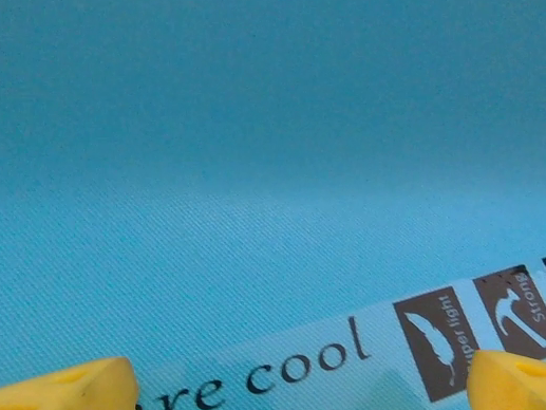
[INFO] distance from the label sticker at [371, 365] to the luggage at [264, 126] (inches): 3.0
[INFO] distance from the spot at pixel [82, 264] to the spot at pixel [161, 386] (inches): 1.4
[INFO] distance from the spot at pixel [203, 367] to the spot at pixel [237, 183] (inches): 2.0
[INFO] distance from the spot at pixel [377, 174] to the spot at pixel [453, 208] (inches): 1.1
